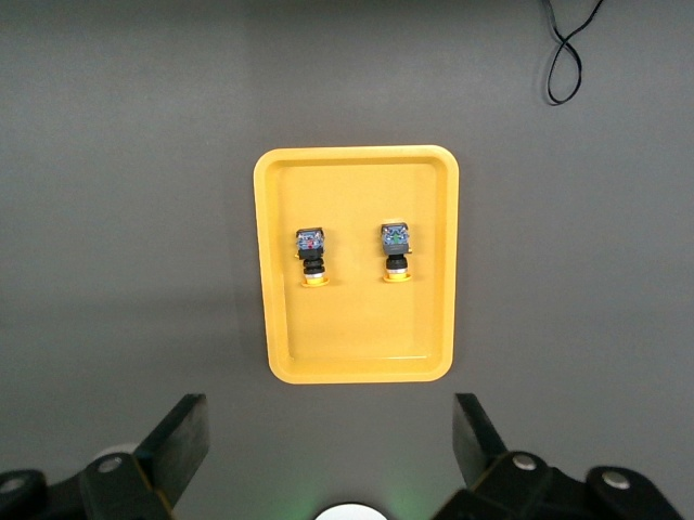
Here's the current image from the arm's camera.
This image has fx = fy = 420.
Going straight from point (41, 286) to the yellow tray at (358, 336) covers 473 millimetres.
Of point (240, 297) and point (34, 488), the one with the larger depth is point (240, 297).
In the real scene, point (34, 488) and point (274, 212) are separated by 488 millimetres, point to point.
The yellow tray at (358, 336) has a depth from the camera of 622 millimetres.
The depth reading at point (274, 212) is 571 millimetres.
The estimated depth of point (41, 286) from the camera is 612 millimetres.
